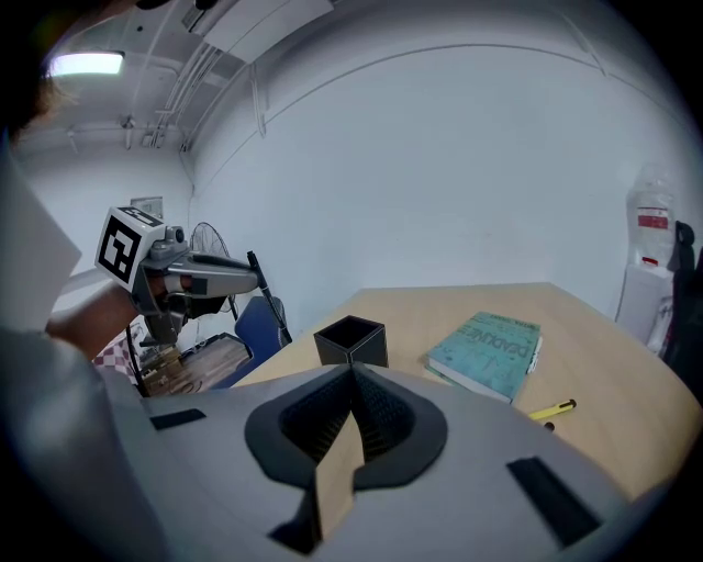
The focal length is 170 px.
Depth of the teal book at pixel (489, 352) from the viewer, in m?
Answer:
0.240 m.
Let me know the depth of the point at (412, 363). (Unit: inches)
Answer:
That's 12.3 in.
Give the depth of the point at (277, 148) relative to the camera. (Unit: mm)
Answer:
940 mm, roughly.
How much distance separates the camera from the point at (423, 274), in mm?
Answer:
Estimated at 782 mm.
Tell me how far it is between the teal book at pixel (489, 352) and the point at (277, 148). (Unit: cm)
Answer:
About 150.7 cm, straight-line.
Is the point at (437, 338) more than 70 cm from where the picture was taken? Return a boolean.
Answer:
False
